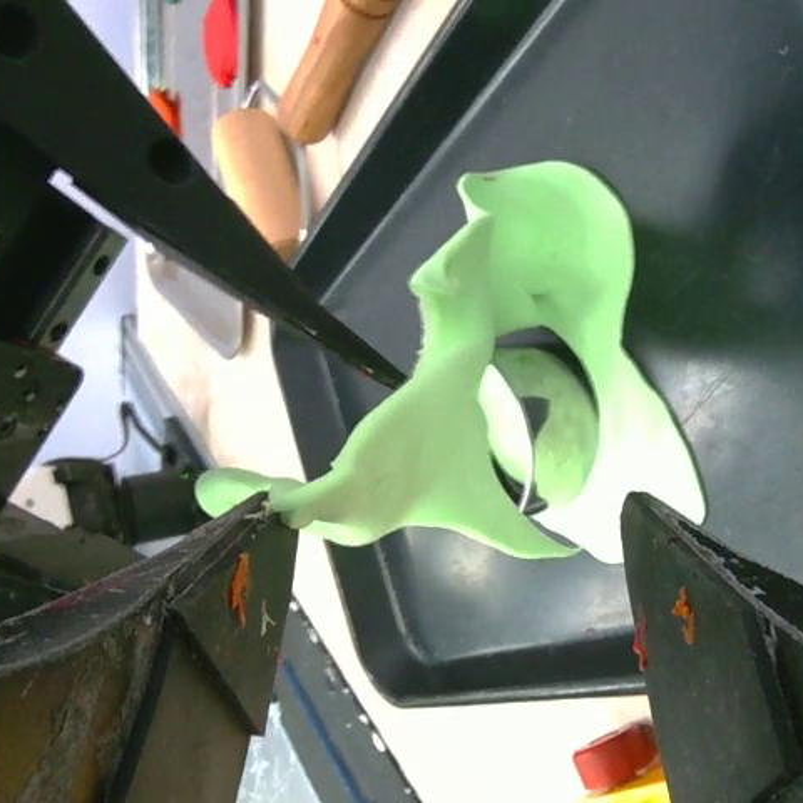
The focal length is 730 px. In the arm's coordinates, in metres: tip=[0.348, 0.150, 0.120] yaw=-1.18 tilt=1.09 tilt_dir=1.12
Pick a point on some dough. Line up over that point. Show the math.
Dough: pixel (534, 235)
Going straight down, the gripper lands at: (743, 444)
Offset right in the image ≈ -0.086 m
Offset up in the image ≈ 0.066 m
Image right, in the arm's axes = (cos(yaw), sin(yaw)) = (cos(-1.18), sin(-1.18)) = (0.381, -0.925)
Image up, in the arm's axes = (-sin(yaw), cos(yaw)) = (0.925, 0.381)
Move = offset right * image right + offset up * image up = -0.086 * (0.381, -0.925) + 0.066 * (0.925, 0.381) = (0.028, 0.105) m
Target = tip + move = (0.348, 0.150) + (0.028, 0.105) = (0.376, 0.255) m
Distance to move = sqrt(0.028^2 + 0.105^2) = 0.109 m
Lined up before the move (within 0.02 m)? 0.109 >= 0.02, so no
